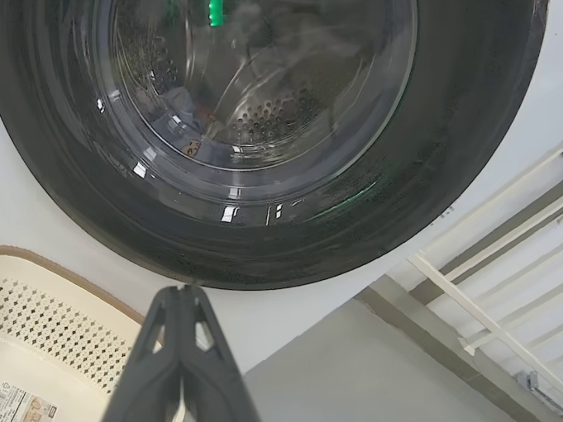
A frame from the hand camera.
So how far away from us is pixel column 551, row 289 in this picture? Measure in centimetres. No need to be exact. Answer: 153 centimetres
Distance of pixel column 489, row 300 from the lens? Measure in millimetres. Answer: 1553 millimetres
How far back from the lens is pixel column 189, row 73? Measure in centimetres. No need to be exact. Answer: 40 centimetres
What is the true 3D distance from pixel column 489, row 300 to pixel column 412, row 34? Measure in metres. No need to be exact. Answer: 1.40 metres
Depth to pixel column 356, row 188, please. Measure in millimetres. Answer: 420 millimetres
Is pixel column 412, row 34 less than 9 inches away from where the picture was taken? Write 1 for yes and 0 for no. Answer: 0
